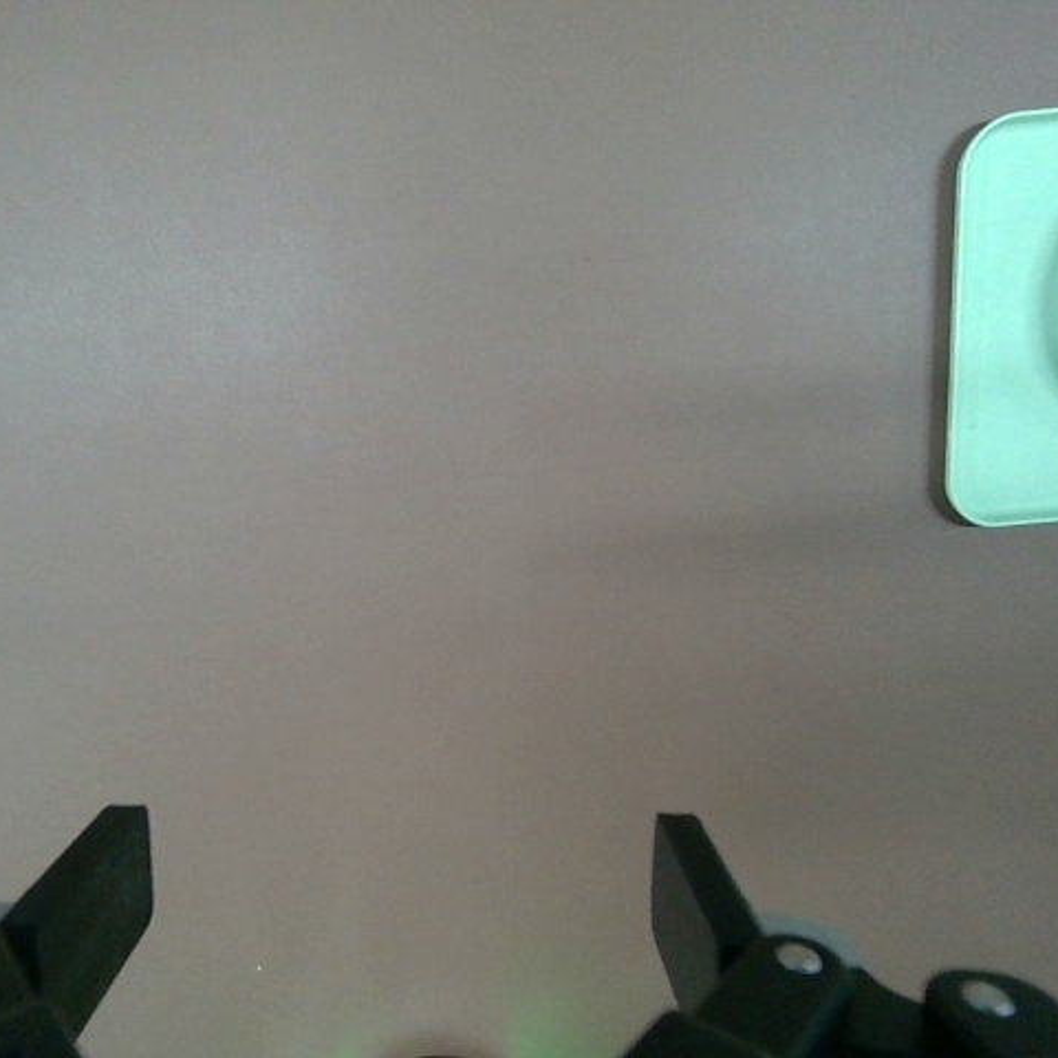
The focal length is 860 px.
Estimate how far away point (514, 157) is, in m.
0.547
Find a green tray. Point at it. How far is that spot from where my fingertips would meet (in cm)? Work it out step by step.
Where the fingertips would meet: at (403, 861), depth ≈ 16.4 cm
Green tray: at (1050, 446), depth ≈ 57.8 cm
Forward = object depth - fingertip depth = 57.8 - 16.4 = 41.4 cm
Right of the fingertips ≈ 41.6 cm
Down from the fingertips ≈ -12.5 cm
Straight-line distance = sqrt(forward^2 + right^2 + down^2) = sqrt(41.4^2 + 41.6^2 + (-12.5)^2) = 60.0 cm
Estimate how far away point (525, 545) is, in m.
0.602
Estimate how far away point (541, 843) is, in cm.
65.1
